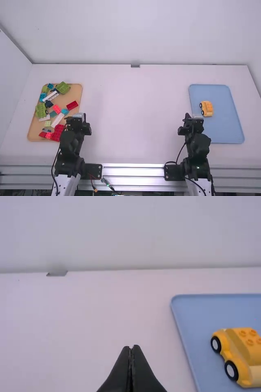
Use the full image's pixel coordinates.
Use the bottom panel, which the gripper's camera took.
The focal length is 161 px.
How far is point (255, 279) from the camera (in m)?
0.499
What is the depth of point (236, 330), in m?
0.261
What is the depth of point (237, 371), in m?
0.234
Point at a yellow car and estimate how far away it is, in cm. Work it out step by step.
Location: (240, 357)
Opposite edges: (235, 328), (235, 381)
Apparent span = 381 - 328 = 53 px
Real span ≈ 7.9 cm
Distance from the camera = focal length × real span / apparent span = 161 × 7.9 / 53 = 24.0 cm
